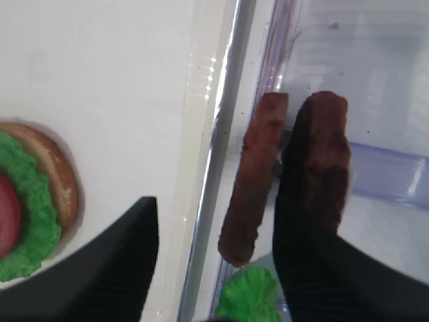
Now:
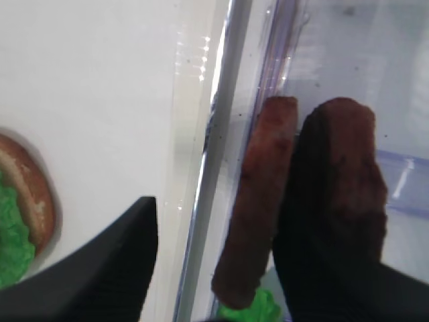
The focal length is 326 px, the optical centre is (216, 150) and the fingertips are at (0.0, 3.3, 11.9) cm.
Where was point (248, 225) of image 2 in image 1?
[248, 184]
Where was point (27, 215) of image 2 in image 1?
[56, 199]
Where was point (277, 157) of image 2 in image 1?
[270, 132]
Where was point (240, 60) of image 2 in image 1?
[243, 67]
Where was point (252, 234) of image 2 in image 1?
[251, 190]
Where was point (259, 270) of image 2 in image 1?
[256, 220]
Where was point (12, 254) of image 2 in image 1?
[40, 235]
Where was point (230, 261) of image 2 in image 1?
[233, 214]
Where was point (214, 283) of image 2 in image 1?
[220, 242]
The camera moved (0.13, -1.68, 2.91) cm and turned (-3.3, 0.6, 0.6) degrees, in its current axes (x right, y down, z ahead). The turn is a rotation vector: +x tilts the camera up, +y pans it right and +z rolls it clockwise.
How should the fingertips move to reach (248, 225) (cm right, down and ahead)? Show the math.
Same point in image 1: (248, 184)
Lens distortion: small
Without the rotation = (248, 184) rotated by (3.3, -0.6, -0.6) degrees = (245, 165)
Parallax in y = 165 - 225 = -60 px
Pixels from centre = 165 - 150 = 15 px
Depth = (focal length * move down - pixels from centre * move ahead) / parallax = (326 * (-1.68) - 15 * 2.91) / (-60) = (-547.68 - 43.65) / (-60) = -591.33 / (-60) = 9.9 cm
Right of the camera = (x - centre x) * depth / focal length = (248 - 216) * 9.9 / 326 = 1.0 cm
Down from the camera = (y - centre y) * depth / focal length = (225 - 150) * 9.9 / 326 = 2.3 cm
From the fingertips = (right, down, depth) - fingertips = (1.0, 2.3, 9.9) - (0.0, 3.3, 11.9) = (1.0, -1.0, -2.0) cm
Is that point where the fingertips would close? maybe
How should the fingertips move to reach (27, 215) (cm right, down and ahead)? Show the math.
Same point in image 1: (56, 199)
Lens distortion: small
Without the rotation = (56, 199) rotated by (3.3, -0.6, -0.6) degrees = (53, 182)
Parallax in y = 182 - 215 = -33 px
Pixels from centre = 182 - 150 = 32 px
Depth = (focal length * move down - pixels from centre * move ahead) / parallax = (326 * (-1.68) - 32 * 2.91) / (-33) = (-547.68 - 93.12) / (-33) = -640.8 / (-33) = 19.4 cm
Right of the camera: about -11.1 cm
Down from the camera: about 3.8 cm
From the fingertips = (right, down, depth) - fingertips = (-11.1, 3.8, 19.4) - (0.0, 3.3, 11.9) = (-11.1, 0.5, 7.5) cm
Is that point where the fingertips would close? no
